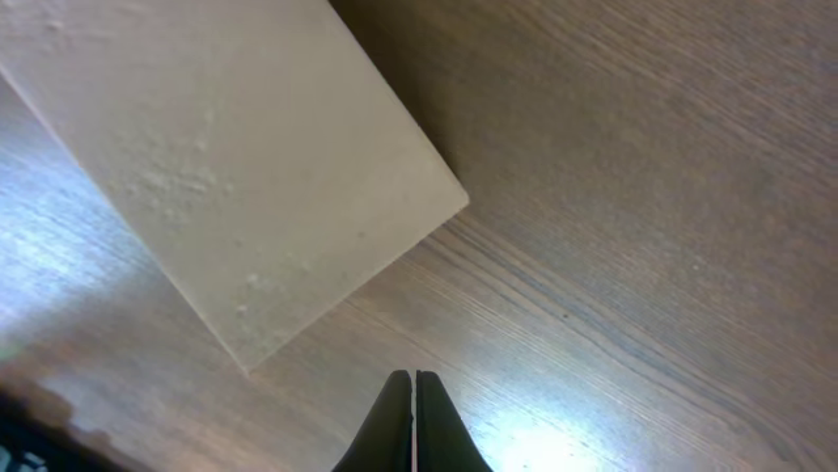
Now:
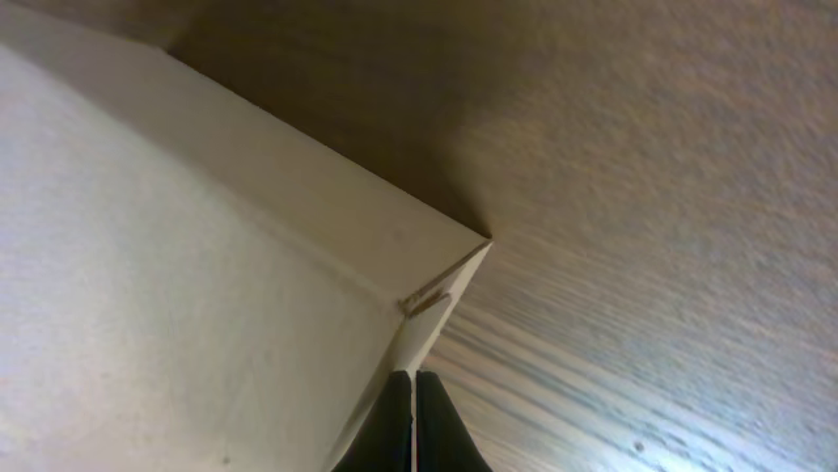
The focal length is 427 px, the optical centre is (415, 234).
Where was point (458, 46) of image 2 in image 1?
[516, 82]
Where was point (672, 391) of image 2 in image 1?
[586, 287]
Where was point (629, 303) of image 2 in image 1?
[575, 240]
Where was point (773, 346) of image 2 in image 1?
[634, 268]
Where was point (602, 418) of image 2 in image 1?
[550, 300]
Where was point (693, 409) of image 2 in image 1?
[593, 297]
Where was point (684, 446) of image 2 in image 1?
[585, 315]
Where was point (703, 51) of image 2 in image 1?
[635, 120]
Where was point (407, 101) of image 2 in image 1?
[479, 106]
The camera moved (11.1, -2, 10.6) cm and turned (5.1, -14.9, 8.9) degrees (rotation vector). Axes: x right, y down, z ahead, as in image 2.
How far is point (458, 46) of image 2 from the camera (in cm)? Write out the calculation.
Same point in image 1: (516, 82)
Lens distortion: small
Without the rotation = (516, 82) rotated by (-5.1, 14.9, -8.9) degrees = (614, 88)
Shift in x = 614 - 458 = 156 px
Pixels from centre = 614 - 415 = 199 px
Depth = (focal length * move right - pixels from centre * move ahead) / shift = (427 * 11.1 - 199 * 10.6) / 156 = (4739.7 - 2109.4) / 156 = 2630.3 / 156 = 16.9 cm
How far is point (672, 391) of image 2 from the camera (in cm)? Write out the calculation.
Same point in image 1: (586, 287)
Lens distortion: small
Without the rotation = (586, 287) rotated by (-5.1, 14.9, -8.9) degrees = (748, 296)
Shift in y = 296 - 391 = -95 px
Pixels from centre = 296 - 234 = 62 px
Depth = (focal length * move down - pixels from centre * move ahead) / shift = (427 * (-2) - 62 * 10.6) / (-95) = (-854 - 657.2) / (-95) = -1511.2 / (-95) = 15.9 cm
